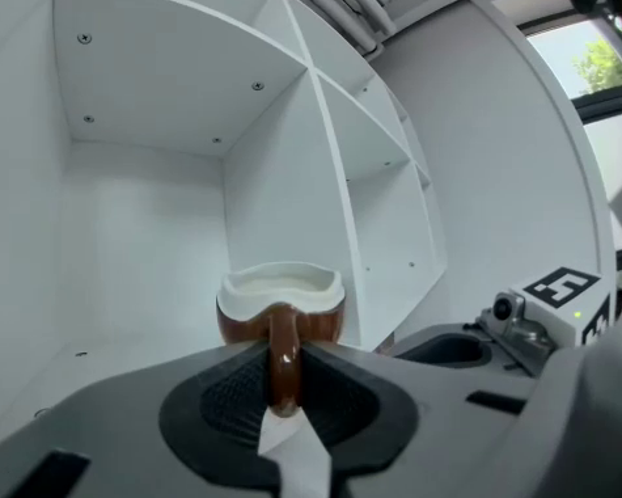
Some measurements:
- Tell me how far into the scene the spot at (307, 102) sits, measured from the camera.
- It's roughly 19.7 centimeters from the lens.
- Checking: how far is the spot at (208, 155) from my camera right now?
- Roughly 32.7 centimeters.
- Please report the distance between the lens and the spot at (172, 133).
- It's about 23.8 centimeters away.
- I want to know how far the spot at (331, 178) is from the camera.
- 18.4 centimeters, roughly.
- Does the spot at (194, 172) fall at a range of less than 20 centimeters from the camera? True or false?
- False
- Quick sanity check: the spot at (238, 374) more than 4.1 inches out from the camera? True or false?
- False
